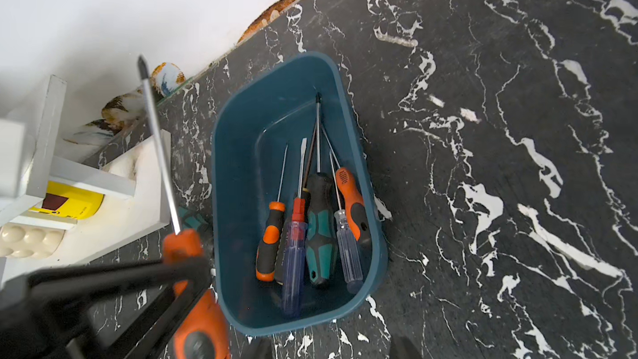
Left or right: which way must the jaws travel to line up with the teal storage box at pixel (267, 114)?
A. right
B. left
B
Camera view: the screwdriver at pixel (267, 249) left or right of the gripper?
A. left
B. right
A
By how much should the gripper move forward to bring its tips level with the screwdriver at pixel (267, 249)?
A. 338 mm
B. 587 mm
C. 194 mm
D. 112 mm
C
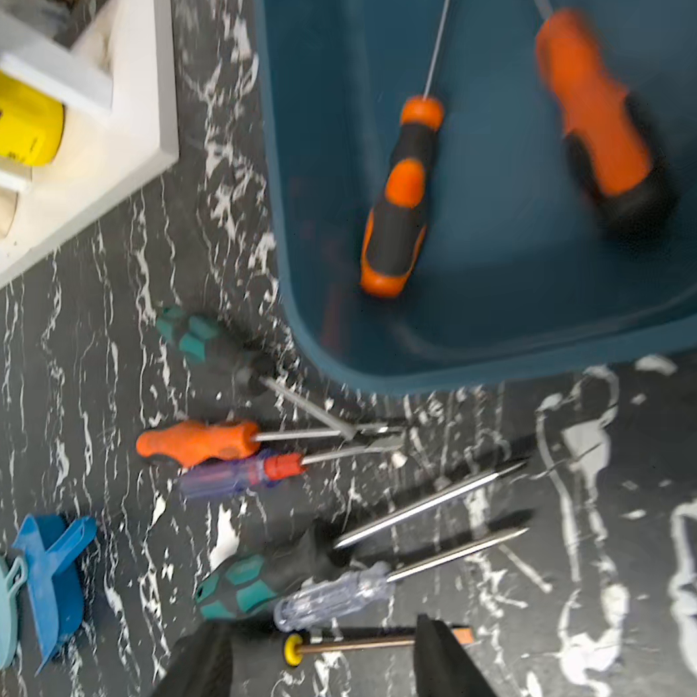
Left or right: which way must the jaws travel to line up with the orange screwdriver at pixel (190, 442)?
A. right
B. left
B
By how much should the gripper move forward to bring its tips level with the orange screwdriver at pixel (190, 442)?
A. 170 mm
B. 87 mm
A
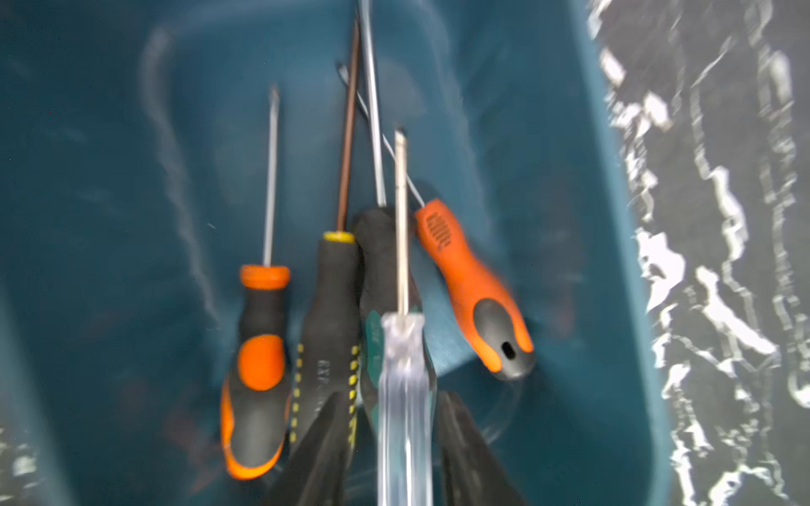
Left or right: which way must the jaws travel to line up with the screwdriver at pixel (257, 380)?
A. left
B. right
A
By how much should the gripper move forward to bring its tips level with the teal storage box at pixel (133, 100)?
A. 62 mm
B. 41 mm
A
